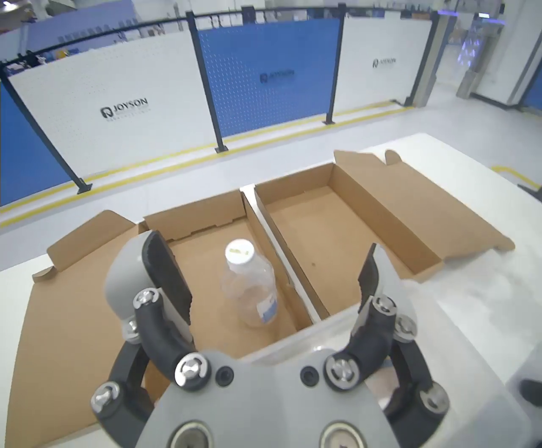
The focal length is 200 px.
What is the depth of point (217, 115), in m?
2.14
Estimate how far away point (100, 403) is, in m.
0.06
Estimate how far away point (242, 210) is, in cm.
46.2
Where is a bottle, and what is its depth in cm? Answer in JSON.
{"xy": [252, 289], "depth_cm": 23.5}
